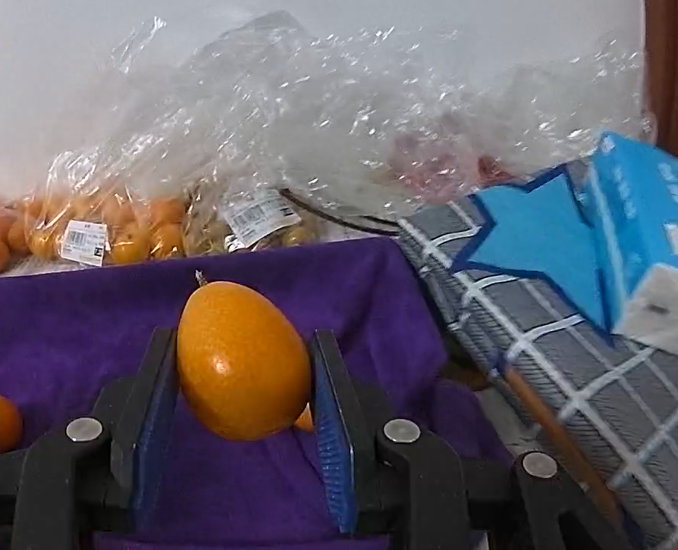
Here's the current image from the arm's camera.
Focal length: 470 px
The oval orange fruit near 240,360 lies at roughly 10.3 cm from the camera.
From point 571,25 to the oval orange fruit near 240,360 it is 49.8 cm.
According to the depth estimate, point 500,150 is 38.9 cm from the camera.
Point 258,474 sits 21.7 cm from the camera.
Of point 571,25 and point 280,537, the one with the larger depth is point 571,25.
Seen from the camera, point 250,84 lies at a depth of 37.9 cm.
